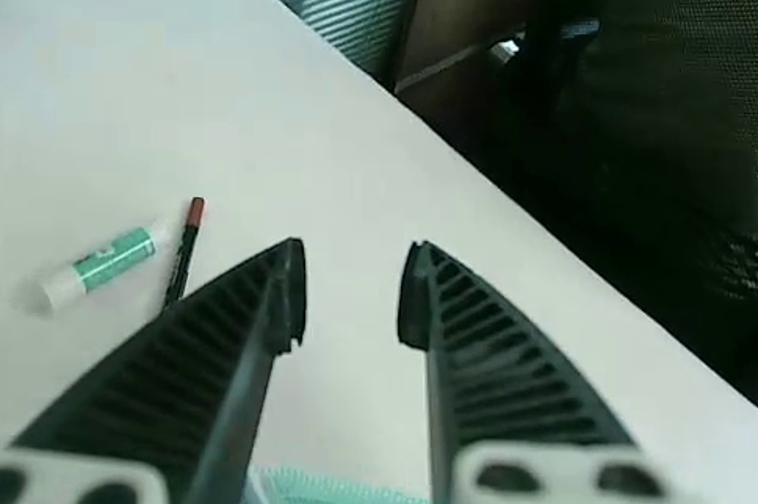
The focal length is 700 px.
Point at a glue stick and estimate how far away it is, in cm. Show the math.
Position in the image: (132, 248)
Opposite edges: (43, 298), (164, 230)
Size in pixels = √((164 - 43)² + (298 - 230)²) = 139 px
Physical size ≈ 8.0 cm
Depth = focal length · physical size / size in pixels = 700 · 8.0 / 139 = 40.3 cm
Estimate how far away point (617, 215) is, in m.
0.722
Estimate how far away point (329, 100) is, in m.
0.550
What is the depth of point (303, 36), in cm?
59.1
